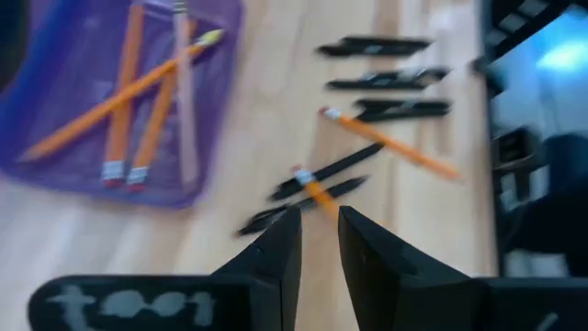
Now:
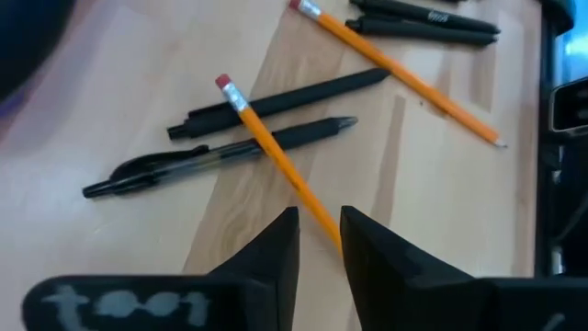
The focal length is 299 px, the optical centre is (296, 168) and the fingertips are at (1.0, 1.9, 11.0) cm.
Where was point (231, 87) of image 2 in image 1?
[301, 170]
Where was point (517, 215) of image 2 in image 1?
[477, 227]
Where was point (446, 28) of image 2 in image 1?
[416, 109]
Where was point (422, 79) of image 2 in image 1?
[404, 144]
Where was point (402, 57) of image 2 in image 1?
[391, 132]
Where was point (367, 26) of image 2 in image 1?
[368, 116]
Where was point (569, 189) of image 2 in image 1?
[510, 205]
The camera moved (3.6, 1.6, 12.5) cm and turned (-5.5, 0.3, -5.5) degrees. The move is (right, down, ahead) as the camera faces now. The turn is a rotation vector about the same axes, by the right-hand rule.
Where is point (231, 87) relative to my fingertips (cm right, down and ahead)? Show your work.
Same point in image 1: (301, 170)
Lens distortion: small
Corrected for the turn = (301, 170) rotated by (5.5, -0.3, 5.5) degrees = (301, 142)
Disparity in x = 301 - 231 = 70 px
Pixels from centre = 301 - 296 = 5 px
Depth = (focal length × move right - pixels from centre × move ahead) / disparity = (299 × 3.6 - 5 × 12.5) / 70 = (1076.4 - 62.5) / 70 = 1013.9 / 70 = 14.5 cm
Right of the camera = (x - centre x) × depth / focal length = (231 - 296) × 14.5 / 299 = -3.2 cm
Down from the camera = (y - centre y) × depth / focal length = (87 - 168) × 14.5 / 299 = -3.9 cm
From the fingertips = (right, down, depth) - fingertips = (-3.2, -3.9, 14.5) - (1.0, 1.9, 11.0) = (-4.2, -5.8, 3.5) cm
Would the fingertips close on that exact spot? no
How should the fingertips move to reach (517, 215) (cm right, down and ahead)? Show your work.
Same point in image 1: (477, 227)
Lens distortion: small
Corrected for the turn = (477, 227) rotated by (5.5, -0.3, 5.5) degrees = (467, 214)
Disparity in x = 467 - 517 = -50 px
Pixels from centre = 467 - 296 = 171 px
Depth = (focal length × move right - pixels from centre × move ahead) / disparity = (299 × 3.6 - 171 × 12.5) / (-50) = (1076.4 - 2137.5) / (-50) = -1061.1 / (-50) = 21.2 cm
Right of the camera ≈ 16.0 cm
Down from the camera ≈ 3.4 cm
From the fingertips = (right, down, depth) - fingertips = (16.0, 3.4, 21.2) - (1.0, 1.9, 11.0) = (15.0, 1.5, 10.2) cm
Would the fingertips close on that exact spot? no
